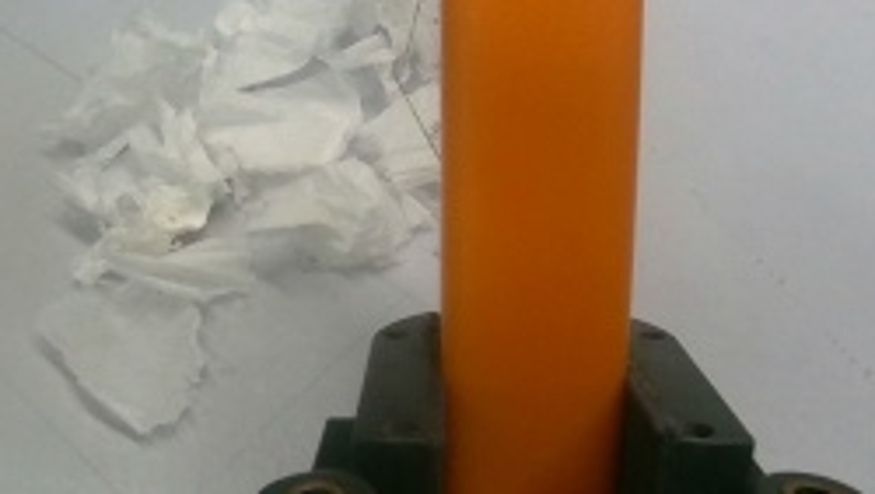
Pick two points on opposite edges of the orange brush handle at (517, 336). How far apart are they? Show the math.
True span: about 2.0 cm
Opposite edges: (446, 336), (624, 336)
Apparent span = 624 - 446 = 178 px
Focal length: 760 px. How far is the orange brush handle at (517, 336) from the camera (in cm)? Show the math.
Depth = focal length * true span / apparent span = 760 * 2.0 / 178 = 8.5 cm
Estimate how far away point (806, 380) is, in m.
0.198
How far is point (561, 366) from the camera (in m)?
0.086
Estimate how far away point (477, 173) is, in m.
0.083
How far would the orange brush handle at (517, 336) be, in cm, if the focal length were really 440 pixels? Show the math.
Depth = focal length * true span / apparent span = 440 * 2.0 / 178 = 4.9 cm
